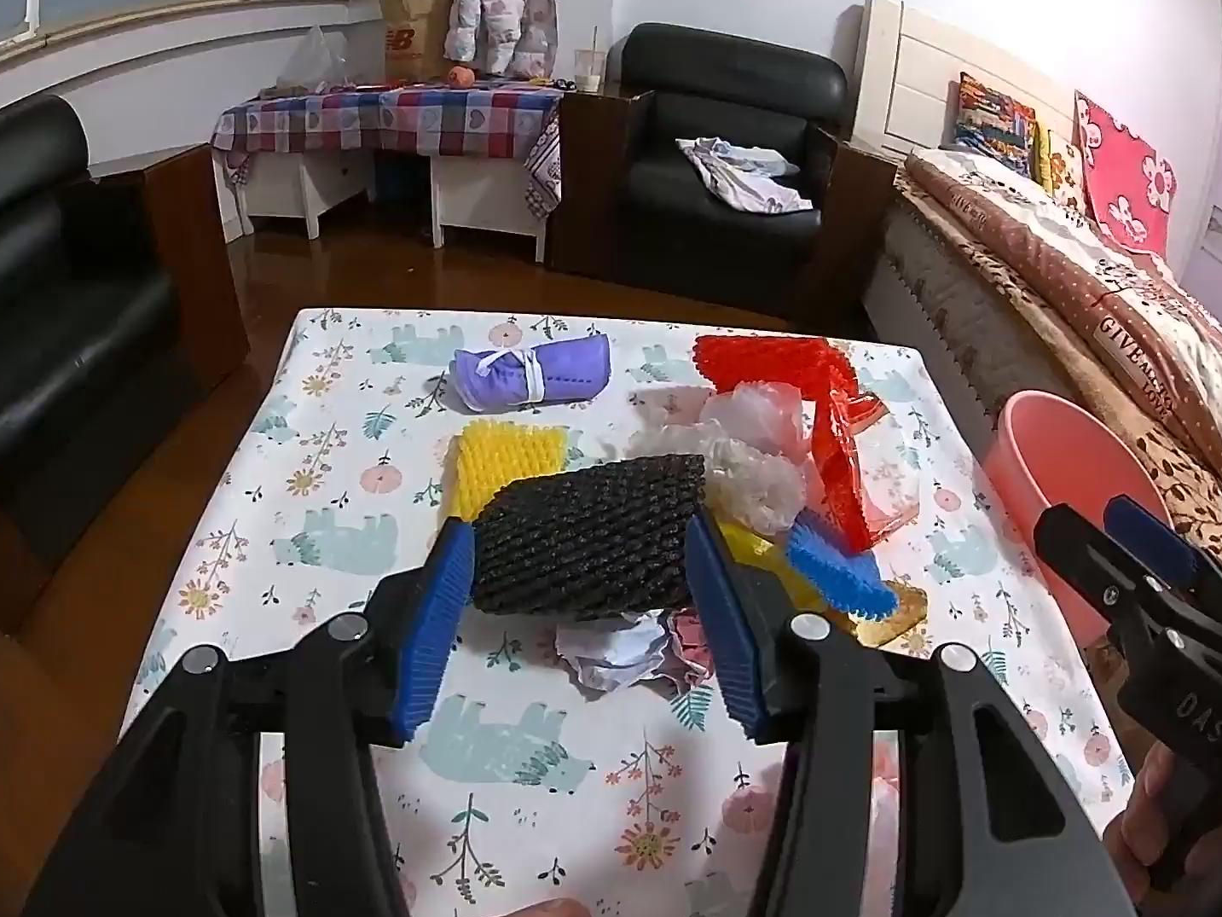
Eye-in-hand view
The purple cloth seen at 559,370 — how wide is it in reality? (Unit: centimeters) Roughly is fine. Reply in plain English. Approximately 3 cm.
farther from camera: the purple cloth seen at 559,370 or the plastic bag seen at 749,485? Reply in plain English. The purple cloth is further.
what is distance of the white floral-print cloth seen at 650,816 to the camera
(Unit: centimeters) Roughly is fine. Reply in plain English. The white floral-print cloth seen at 650,816 sits about 15 cm away.
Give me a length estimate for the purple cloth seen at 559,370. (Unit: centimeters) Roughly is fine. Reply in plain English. Maybe 10 cm.
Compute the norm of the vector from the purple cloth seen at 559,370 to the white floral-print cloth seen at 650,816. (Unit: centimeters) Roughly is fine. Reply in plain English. About 25 cm.
